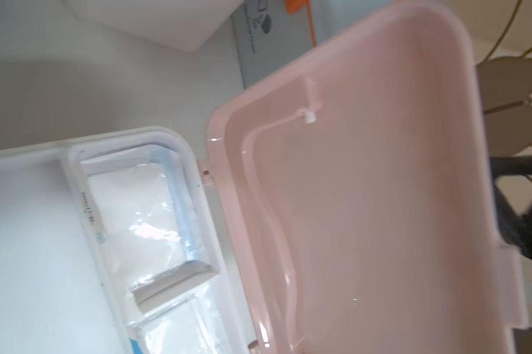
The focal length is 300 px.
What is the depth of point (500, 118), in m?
0.483
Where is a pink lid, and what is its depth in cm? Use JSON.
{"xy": [347, 151], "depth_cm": 16.0}
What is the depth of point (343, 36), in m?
0.133
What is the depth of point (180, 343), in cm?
22.1
